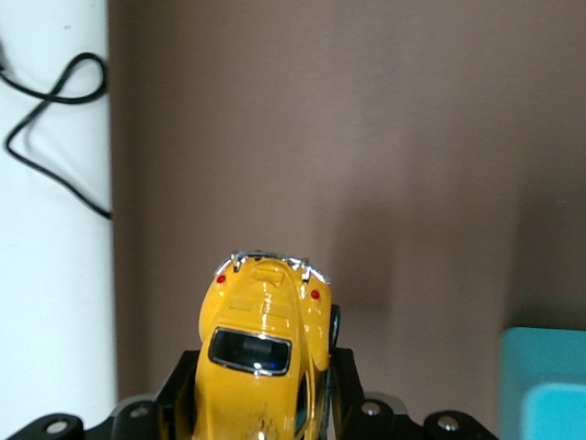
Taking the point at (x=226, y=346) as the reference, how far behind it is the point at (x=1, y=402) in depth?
Around 0.321 meters.
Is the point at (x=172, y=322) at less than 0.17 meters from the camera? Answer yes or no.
No.
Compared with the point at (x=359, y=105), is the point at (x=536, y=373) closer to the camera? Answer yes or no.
Yes.
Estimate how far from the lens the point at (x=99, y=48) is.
Around 0.367 meters.
